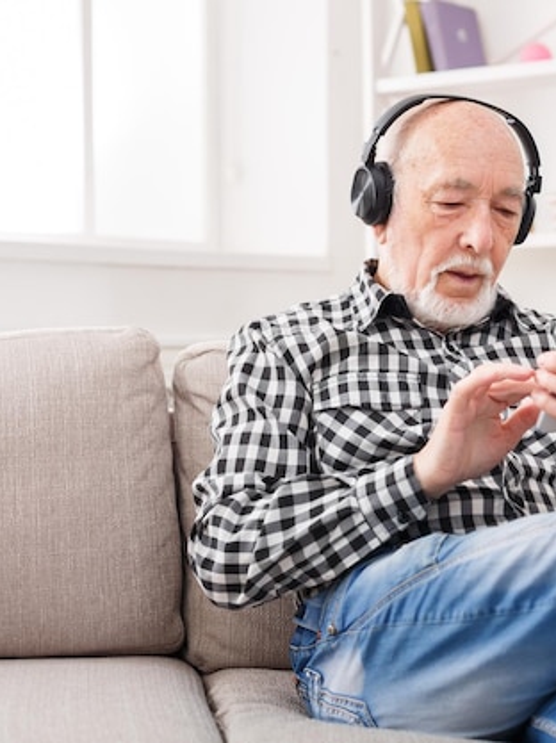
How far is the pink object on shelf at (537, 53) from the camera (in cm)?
329.9
